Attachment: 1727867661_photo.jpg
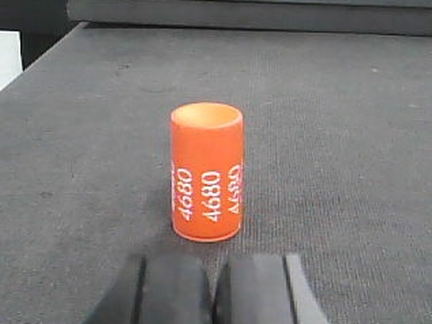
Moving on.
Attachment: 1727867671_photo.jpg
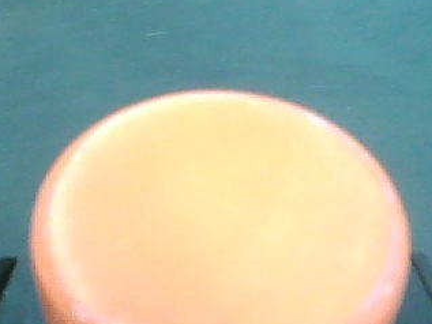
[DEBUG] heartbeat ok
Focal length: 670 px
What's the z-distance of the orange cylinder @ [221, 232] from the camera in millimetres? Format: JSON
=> {"estimate_mm": 88}
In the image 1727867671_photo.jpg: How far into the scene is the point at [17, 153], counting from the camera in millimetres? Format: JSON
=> {"estimate_mm": 562}
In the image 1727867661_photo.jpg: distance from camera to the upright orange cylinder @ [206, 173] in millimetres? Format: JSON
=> {"estimate_mm": 411}
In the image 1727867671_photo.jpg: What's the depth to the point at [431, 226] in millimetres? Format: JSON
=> {"estimate_mm": 502}
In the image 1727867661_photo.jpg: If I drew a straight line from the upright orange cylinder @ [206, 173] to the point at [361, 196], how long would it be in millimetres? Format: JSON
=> {"estimate_mm": 141}
